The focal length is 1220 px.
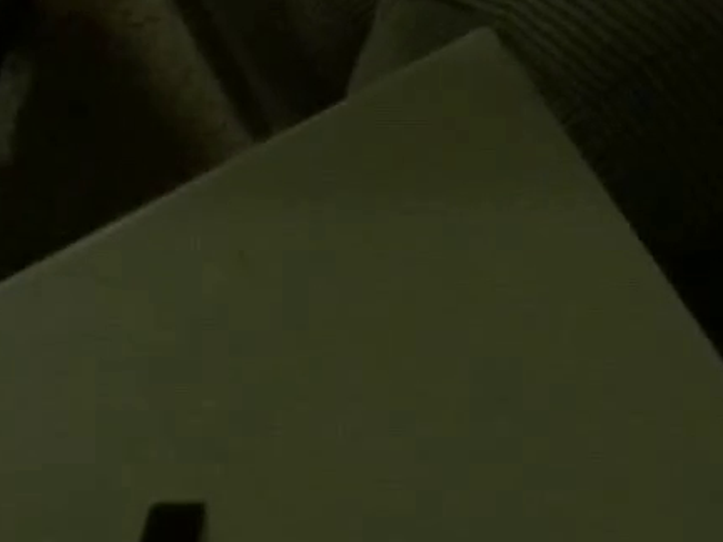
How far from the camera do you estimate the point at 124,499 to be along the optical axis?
297 millimetres

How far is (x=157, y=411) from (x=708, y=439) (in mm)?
136

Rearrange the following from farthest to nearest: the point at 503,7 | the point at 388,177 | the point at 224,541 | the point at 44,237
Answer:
1. the point at 44,237
2. the point at 503,7
3. the point at 388,177
4. the point at 224,541

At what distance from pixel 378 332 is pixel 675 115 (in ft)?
0.559

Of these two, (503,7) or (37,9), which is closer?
(503,7)

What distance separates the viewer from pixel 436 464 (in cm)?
29.8

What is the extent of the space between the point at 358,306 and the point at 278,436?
1.56 inches

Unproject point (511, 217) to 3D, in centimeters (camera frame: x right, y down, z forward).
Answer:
(3.9, -1.3, 32.4)

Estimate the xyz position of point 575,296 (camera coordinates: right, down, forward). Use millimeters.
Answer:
(54, 7, 315)

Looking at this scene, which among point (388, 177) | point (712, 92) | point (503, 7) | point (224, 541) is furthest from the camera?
point (503, 7)

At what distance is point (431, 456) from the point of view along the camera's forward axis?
0.299m

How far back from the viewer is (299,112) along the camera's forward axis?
829 millimetres

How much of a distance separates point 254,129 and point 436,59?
0.782 metres

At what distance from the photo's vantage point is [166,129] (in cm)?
115.1

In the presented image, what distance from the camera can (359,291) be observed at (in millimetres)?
316

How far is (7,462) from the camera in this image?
0.987ft

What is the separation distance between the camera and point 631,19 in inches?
17.10

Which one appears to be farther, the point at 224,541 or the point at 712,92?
the point at 712,92

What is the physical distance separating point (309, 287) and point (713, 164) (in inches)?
7.10

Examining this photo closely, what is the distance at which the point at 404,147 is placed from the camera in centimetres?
33.2

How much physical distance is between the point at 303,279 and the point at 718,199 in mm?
182

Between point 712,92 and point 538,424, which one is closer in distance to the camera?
point 538,424

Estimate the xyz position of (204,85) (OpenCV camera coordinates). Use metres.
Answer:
(-0.147, -0.171, 1.165)
